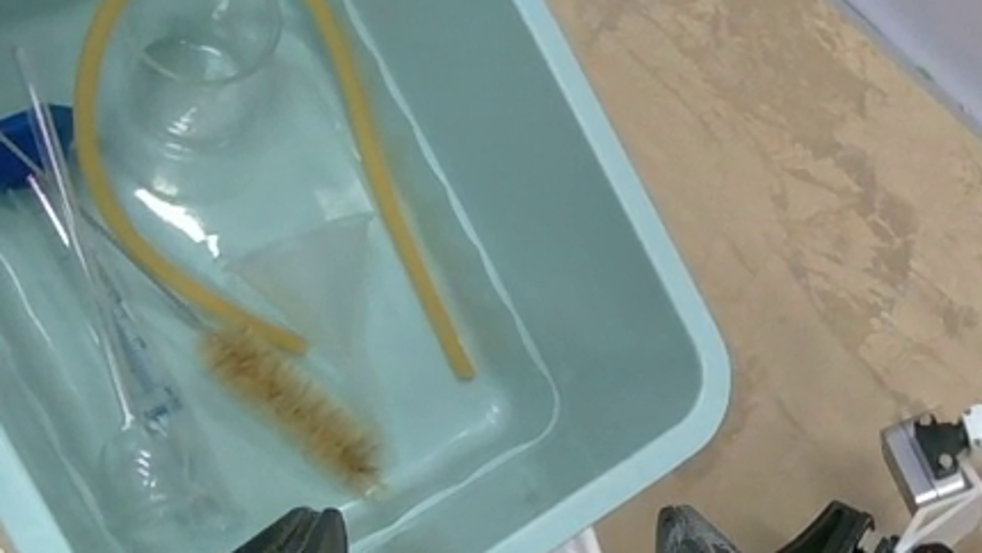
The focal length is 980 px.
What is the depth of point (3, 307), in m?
0.37
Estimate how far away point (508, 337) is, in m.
0.43
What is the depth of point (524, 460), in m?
0.41
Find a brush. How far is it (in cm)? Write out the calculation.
Location: (254, 371)
Edge pixels: (211, 331), (378, 477)
Size in the image = √((378 − 211)² + (477 − 331)²) = 222 px
Real size ≈ 9.0 cm
Depth = focal length × real size ÷ size in the image = 980 × 9.0 ÷ 222 = 39.7 cm
